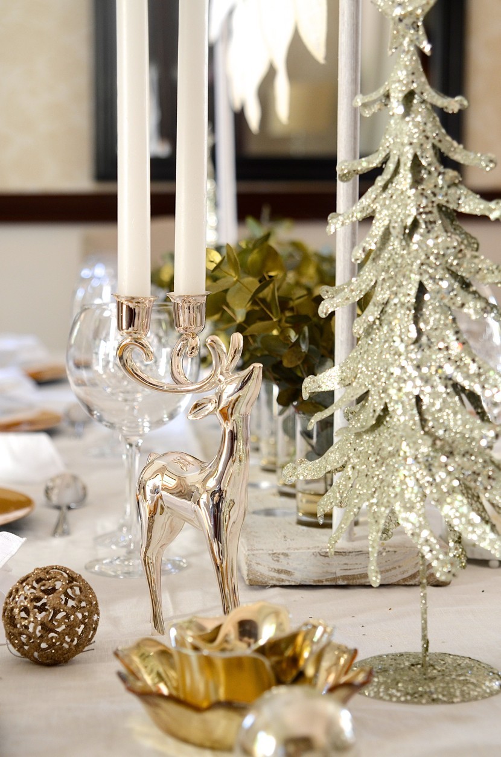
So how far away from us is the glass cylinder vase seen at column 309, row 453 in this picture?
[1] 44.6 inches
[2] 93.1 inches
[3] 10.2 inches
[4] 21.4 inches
[1]
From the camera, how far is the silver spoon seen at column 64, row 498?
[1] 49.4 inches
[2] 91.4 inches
[1]
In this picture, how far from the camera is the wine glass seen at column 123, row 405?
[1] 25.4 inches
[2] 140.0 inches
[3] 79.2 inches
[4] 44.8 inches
[4]
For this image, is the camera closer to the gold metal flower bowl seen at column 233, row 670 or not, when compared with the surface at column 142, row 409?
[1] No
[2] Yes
[2]
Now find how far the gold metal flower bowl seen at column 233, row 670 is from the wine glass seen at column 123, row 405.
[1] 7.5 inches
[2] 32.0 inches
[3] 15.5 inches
[3]
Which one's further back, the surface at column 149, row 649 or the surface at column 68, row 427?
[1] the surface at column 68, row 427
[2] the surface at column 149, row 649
[1]
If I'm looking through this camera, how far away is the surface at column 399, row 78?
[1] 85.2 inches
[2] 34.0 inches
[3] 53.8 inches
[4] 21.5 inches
[2]
